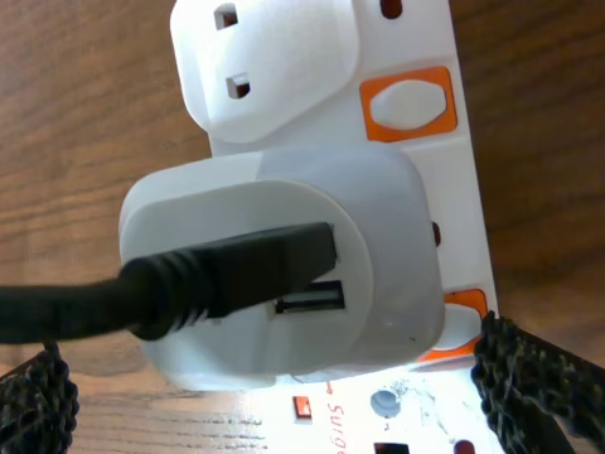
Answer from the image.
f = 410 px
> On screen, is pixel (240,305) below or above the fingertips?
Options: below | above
above
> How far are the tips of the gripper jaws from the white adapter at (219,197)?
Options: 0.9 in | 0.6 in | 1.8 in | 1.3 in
1.8 in
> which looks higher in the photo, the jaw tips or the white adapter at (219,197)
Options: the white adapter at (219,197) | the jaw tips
the white adapter at (219,197)
